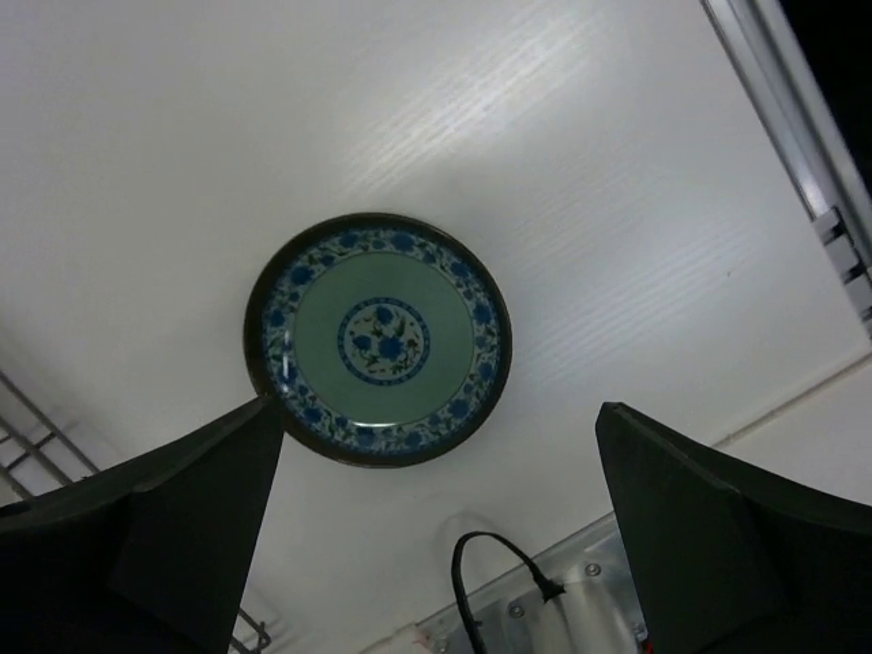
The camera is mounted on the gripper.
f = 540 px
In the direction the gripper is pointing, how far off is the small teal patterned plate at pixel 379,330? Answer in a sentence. For the fingertips to be even with the small teal patterned plate at pixel 379,330, the arm must advance 12.3 centimetres.
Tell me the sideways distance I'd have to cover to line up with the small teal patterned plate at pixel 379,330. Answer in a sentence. The lateral shift required before the jaws line up with the small teal patterned plate at pixel 379,330 is 3.4 centimetres to the left.
